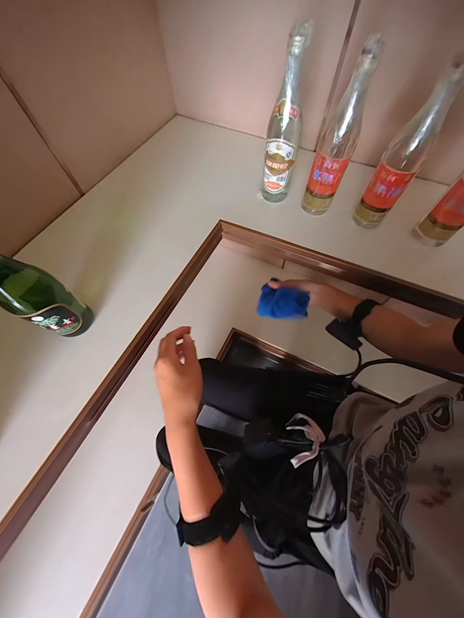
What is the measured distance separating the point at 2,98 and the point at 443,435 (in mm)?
784

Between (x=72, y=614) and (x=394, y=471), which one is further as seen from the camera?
(x=72, y=614)

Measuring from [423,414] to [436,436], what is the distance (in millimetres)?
25

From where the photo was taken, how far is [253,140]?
27.93 inches

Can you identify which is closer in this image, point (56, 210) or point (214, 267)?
point (56, 210)

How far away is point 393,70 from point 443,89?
0.119m

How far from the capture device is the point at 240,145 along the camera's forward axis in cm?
75.1

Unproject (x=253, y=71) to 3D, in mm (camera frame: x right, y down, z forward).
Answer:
(45, -493, 473)

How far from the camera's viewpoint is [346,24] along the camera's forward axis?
13.96 inches

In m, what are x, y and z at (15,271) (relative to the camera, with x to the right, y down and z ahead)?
(-0.276, -0.048, 0.291)

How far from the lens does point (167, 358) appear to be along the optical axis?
30.1 cm

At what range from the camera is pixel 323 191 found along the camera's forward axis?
0.488 meters

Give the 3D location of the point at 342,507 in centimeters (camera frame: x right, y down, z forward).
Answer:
(14.4, 25.9, 29.8)

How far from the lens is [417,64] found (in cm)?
40.5

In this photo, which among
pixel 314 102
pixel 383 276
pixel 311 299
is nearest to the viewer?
pixel 383 276

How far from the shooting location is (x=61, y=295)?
1.141 feet

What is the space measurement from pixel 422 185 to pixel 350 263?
1.124 feet

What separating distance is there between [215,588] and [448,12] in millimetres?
758

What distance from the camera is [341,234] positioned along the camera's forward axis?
2.341 ft

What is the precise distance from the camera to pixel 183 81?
0.640 metres

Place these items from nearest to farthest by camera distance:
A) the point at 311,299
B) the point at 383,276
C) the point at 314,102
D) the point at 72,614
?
the point at 383,276, the point at 311,299, the point at 314,102, the point at 72,614

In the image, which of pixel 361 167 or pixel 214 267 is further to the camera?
pixel 214 267
